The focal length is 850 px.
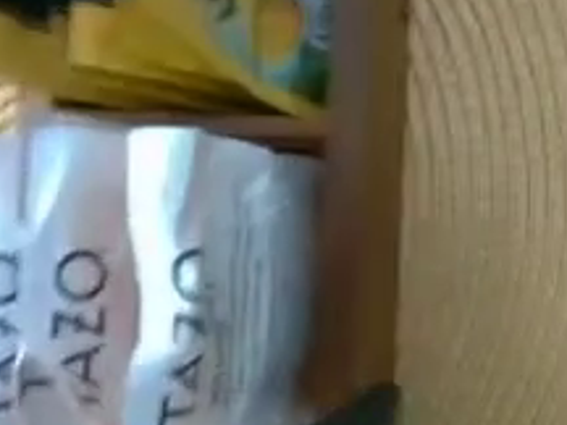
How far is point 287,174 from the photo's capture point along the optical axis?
17.8cm

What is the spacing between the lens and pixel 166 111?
18.1cm

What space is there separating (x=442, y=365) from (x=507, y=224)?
4.3 cm

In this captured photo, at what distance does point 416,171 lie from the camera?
0.24 metres

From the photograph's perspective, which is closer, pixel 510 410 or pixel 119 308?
pixel 119 308

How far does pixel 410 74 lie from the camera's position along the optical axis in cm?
23.7

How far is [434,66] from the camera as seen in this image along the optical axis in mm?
235

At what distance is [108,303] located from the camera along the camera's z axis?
0.17 meters

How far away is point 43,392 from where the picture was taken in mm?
173

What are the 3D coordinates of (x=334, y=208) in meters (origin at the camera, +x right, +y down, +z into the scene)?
(0.012, -0.001, 0.185)

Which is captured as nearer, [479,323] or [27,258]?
[27,258]

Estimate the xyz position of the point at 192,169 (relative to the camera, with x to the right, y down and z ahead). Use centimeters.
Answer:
(-1.5, -0.8, 16.2)

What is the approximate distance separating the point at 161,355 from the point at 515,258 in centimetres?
10.7

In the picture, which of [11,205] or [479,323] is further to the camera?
[479,323]

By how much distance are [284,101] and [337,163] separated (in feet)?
0.06

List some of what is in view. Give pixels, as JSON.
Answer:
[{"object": "long dark-brown wooden box", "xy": [360, 140]}]

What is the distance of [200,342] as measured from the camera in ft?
0.54

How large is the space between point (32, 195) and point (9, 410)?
42 millimetres
